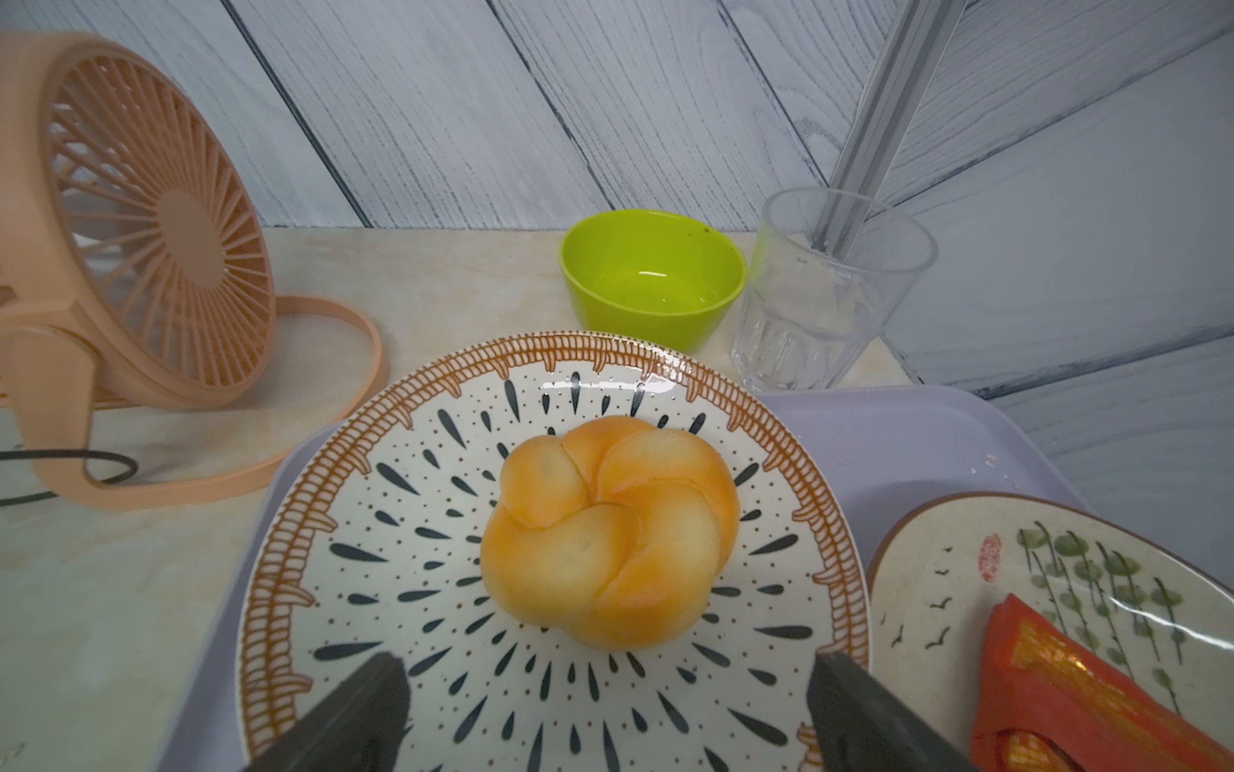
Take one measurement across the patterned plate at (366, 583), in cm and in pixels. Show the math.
True size ≈ 19.8 cm
Edges: (261, 552), (855, 552)
Apparent size = 855 - 261 = 594 px
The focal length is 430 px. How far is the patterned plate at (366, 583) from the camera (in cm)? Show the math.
Distance = focal length · true size / apparent size = 430 · 19.8 / 594 = 14.3 cm
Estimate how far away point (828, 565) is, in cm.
15.4
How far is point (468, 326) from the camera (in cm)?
28.0
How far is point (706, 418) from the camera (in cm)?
20.5
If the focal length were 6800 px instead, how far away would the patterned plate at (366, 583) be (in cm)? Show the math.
Distance = focal length · true size / apparent size = 6800 · 19.8 / 594 = 226.7 cm
